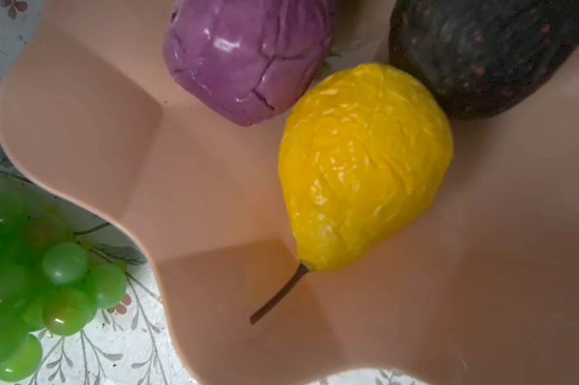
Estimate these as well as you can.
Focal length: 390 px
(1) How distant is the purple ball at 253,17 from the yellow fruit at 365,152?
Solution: 0.046 meters
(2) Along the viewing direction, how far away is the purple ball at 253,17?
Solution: 0.108 meters
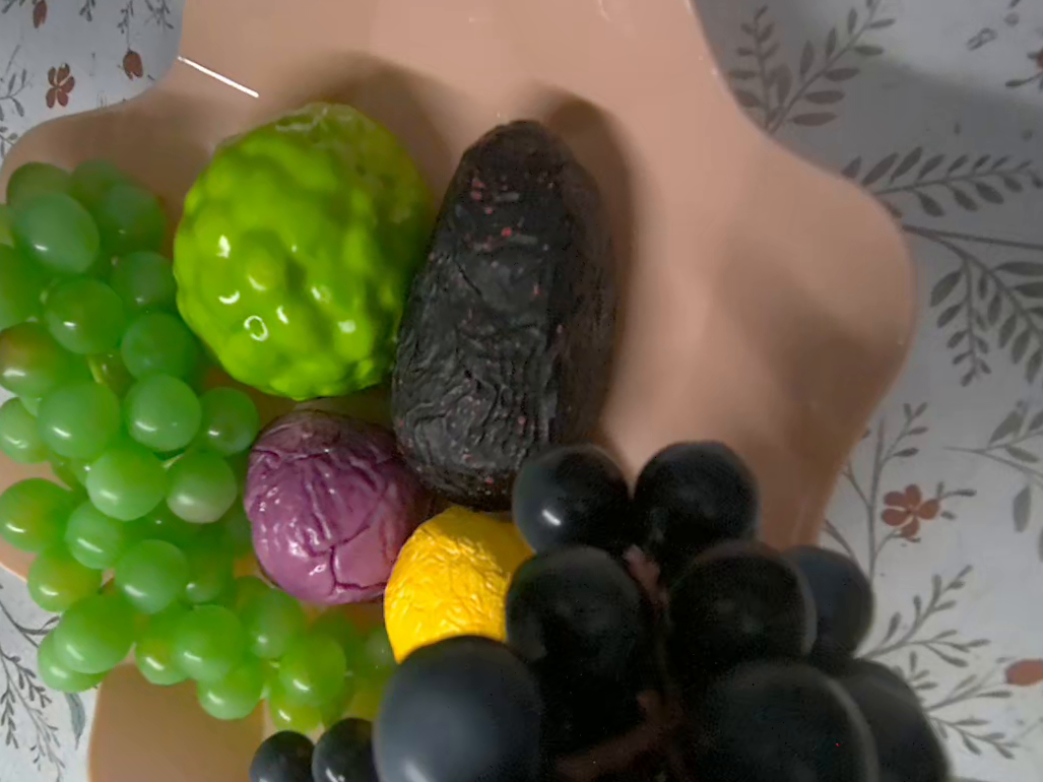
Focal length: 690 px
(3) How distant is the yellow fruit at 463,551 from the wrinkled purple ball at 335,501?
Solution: 0.038 meters
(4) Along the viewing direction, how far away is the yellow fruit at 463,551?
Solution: 0.164 meters
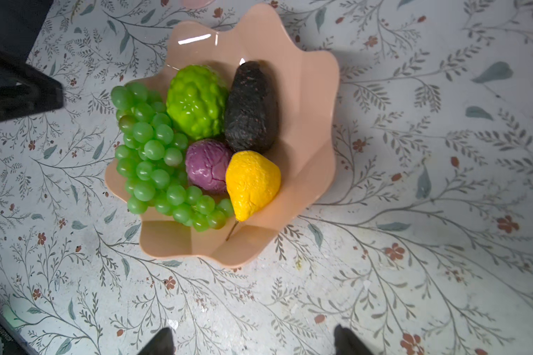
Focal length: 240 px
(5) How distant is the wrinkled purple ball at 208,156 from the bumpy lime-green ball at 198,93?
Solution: 0.057 meters
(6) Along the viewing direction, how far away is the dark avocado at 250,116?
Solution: 0.225 meters
